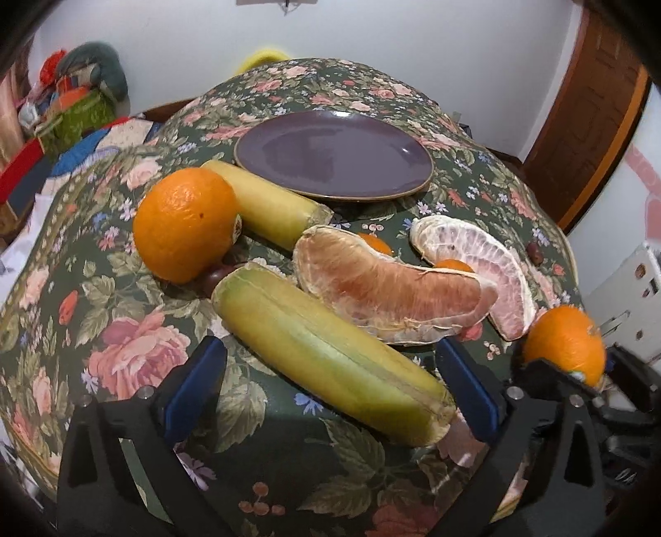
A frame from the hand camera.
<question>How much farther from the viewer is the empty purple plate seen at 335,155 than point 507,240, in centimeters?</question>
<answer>Roughly 4.0 cm.</answer>
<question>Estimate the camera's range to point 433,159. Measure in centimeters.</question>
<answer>Roughly 26.1 cm.</answer>
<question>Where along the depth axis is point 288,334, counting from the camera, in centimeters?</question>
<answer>Roughly 9.5 cm.</answer>
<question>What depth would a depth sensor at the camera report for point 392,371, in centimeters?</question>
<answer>Roughly 8.7 cm.</answer>
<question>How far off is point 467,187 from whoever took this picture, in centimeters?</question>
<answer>Roughly 24.3 cm.</answer>
